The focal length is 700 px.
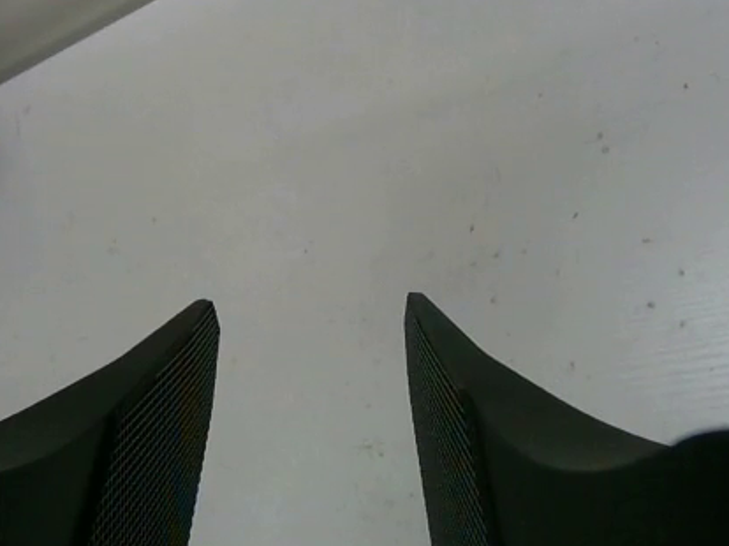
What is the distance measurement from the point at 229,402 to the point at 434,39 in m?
0.25

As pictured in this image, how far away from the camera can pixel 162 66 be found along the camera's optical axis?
521 millimetres

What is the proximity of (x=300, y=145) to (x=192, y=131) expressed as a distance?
99 millimetres

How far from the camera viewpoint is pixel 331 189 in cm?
41.5

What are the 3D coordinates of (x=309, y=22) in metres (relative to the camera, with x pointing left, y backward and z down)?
(0.038, -0.460, -0.171)

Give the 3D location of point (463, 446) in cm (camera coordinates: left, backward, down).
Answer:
(-1.2, -8.4, 2.0)

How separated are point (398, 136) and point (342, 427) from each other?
166 millimetres

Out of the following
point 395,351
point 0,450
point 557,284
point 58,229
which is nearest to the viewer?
point 0,450

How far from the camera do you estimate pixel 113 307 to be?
0.48 meters

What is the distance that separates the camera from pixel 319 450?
1.232 feet

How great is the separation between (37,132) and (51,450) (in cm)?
58.4

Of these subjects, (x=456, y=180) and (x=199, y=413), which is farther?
(x=456, y=180)

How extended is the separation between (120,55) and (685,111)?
431 millimetres

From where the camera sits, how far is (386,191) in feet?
1.30

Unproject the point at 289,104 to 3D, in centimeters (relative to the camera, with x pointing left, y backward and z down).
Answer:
(4.9, -44.8, -11.1)

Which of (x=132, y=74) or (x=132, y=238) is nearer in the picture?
(x=132, y=238)

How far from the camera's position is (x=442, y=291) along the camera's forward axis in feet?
1.20

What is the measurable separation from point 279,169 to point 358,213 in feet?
0.23

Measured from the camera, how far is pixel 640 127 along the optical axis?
1.101 feet

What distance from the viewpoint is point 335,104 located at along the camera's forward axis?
0.43 metres

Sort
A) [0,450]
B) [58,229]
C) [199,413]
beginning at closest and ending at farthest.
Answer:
[0,450] → [199,413] → [58,229]

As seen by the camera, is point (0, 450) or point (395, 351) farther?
point (395, 351)

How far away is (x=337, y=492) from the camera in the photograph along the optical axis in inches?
14.36
